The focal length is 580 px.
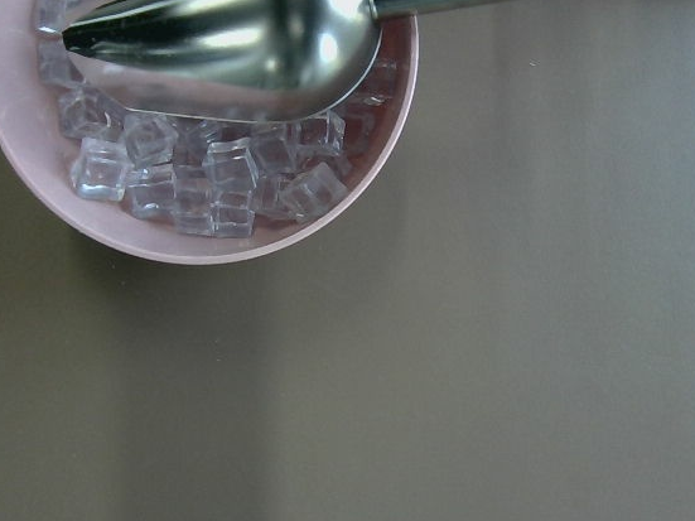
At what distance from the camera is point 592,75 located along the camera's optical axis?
36.1 centimetres

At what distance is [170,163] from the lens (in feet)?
1.007

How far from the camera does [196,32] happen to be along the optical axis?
258 mm

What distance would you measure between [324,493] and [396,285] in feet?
0.441

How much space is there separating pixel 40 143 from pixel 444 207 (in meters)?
0.221

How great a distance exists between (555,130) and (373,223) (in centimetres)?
12.7

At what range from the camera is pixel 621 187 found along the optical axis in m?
0.358

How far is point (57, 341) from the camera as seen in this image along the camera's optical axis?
0.360 metres

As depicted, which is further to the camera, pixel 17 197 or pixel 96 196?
pixel 17 197

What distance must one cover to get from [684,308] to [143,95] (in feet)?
1.095

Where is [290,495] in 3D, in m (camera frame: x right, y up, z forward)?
(-0.034, -0.143, 0.355)

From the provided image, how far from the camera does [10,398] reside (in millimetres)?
359

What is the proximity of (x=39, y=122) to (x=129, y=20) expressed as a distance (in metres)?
0.072

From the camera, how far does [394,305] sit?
358mm

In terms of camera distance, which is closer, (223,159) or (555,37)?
(223,159)

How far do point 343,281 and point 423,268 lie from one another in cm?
5.0

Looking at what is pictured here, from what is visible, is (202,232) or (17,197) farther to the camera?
(17,197)

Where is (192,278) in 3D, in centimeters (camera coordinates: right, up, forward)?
(-9.5, -1.1, 36.0)

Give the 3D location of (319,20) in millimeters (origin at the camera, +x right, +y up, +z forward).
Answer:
(-12, 101, 249)

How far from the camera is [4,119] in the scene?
0.271 metres

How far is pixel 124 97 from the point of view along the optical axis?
11.31 inches
